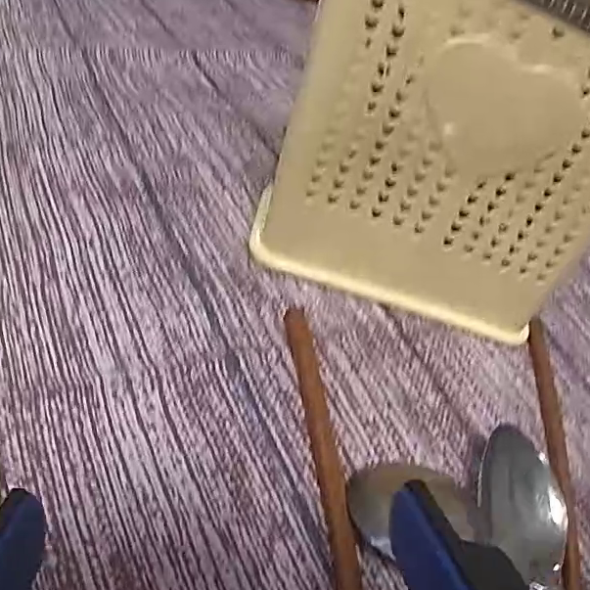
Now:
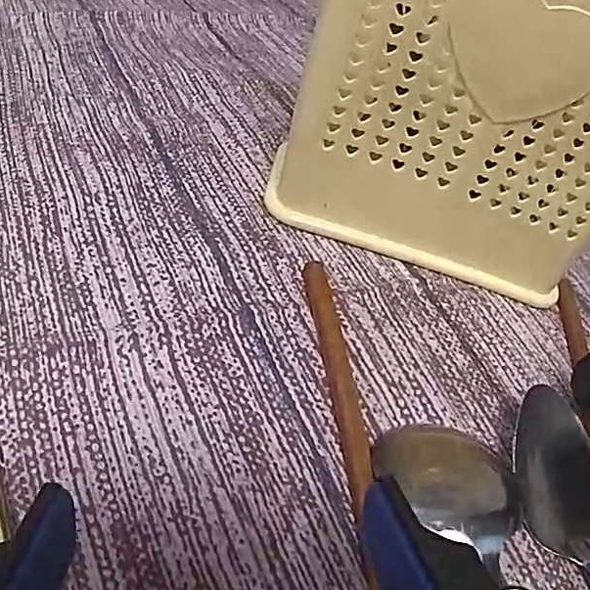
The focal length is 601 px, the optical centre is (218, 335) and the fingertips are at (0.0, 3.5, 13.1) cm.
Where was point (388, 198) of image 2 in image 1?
[367, 245]
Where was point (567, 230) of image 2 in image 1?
[536, 274]
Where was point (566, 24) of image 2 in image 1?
[538, 85]
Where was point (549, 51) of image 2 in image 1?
[521, 109]
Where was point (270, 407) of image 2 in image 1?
[253, 446]
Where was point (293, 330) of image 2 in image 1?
[275, 373]
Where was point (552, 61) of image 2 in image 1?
[524, 118]
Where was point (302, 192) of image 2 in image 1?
[285, 239]
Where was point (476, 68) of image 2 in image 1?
[452, 125]
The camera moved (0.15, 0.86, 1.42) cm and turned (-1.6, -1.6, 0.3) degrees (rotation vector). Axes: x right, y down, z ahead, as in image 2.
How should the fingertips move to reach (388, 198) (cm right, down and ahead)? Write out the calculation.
Same point in image 1: (367, 245)
Lens distortion: too large to triangulate
Depth by eye ≈ 21.1 cm
Right of the camera ≈ 6.3 cm
Down from the camera ≈ -5.0 cm
Offset = (right, down, depth) - fingertips = (6.3, -5.0, 21.1) - (0.0, 3.5, 13.1) = (6.3, -8.5, 8.0) cm
Between the fingers? no
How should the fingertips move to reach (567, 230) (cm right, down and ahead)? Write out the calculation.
Same point in image 1: (536, 274)
Lens distortion: too large to triangulate
Depth by eye ≈ 19.8 cm
Right of the camera ≈ 13.2 cm
Down from the camera ≈ -4.0 cm
Offset = (right, down, depth) - fingertips = (13.2, -4.0, 19.8) - (0.0, 3.5, 13.1) = (13.2, -7.5, 6.7) cm
Between the fingers? no
